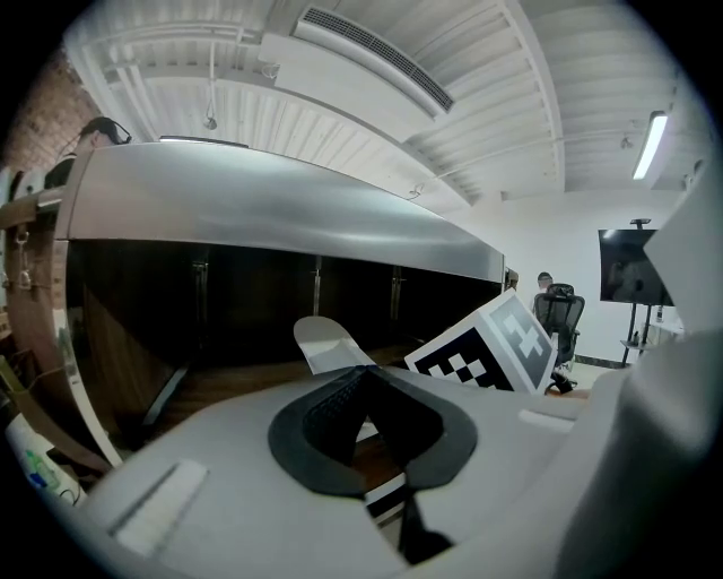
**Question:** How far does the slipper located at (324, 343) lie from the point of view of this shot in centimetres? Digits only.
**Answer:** 30.3

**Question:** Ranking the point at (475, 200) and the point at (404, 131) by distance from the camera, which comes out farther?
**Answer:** point at (475, 200)

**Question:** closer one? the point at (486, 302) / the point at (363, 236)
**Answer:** point at (363, 236)

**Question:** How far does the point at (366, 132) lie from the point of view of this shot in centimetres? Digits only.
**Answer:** 156.9

